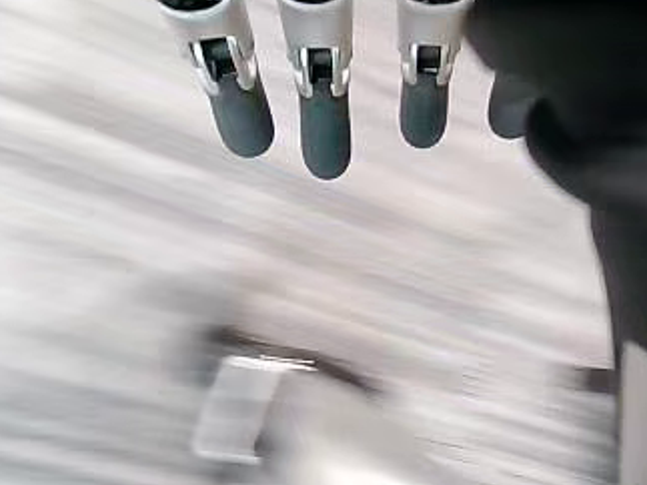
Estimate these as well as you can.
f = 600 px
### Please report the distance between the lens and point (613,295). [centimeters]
About 6.2 cm.

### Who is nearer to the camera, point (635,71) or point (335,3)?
Point (635,71).

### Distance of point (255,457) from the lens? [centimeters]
About 47.9 cm.

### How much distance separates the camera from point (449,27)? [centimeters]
About 14.0 cm.

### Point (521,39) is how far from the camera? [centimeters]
About 5.5 cm.

